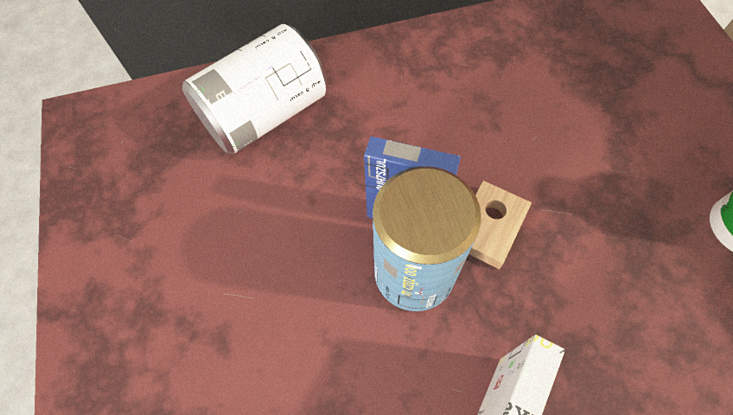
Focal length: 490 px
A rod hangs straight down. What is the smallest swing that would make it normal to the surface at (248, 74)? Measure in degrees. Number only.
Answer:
18
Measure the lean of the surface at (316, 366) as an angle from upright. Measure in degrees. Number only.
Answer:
90
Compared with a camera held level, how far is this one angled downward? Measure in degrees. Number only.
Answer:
64
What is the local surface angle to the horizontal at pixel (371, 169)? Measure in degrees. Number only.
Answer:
90
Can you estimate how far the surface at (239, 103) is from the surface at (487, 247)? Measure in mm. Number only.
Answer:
237
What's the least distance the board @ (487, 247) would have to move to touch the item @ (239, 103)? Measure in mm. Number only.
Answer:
164
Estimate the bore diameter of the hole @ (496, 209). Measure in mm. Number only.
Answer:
18
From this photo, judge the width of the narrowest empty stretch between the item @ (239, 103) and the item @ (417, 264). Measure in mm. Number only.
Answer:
144
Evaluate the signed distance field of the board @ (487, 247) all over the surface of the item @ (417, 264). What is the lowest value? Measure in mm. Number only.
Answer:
7
